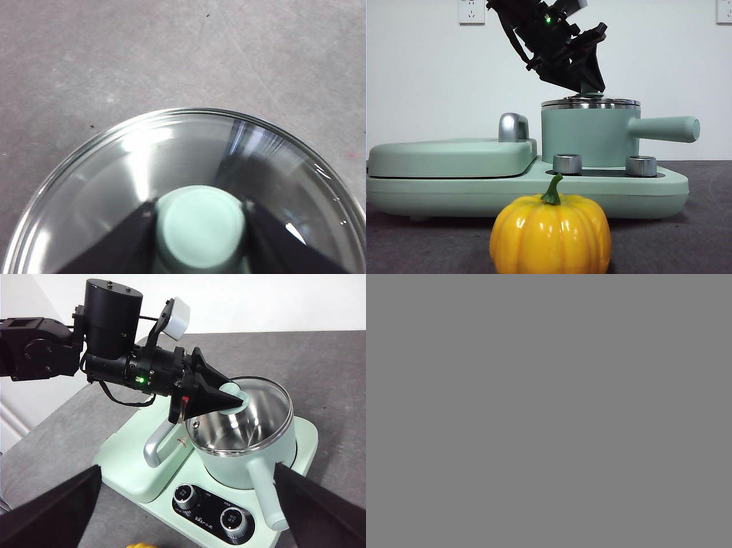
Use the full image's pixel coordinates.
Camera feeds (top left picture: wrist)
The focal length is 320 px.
### Could you check if the lid at (138, 171) is closer to the camera than 10 cm?
No.

### Range to the spot at pixel (317, 191)?
Around 15.7 cm.

### Not the pixel distance, the real one: how far is the lid at (138, 171) from the spot at pixel (317, 191)?
That's roughly 9.1 cm.

### What distance separates the mint-green knob at (200, 227) from the camera?
Around 10.1 cm.

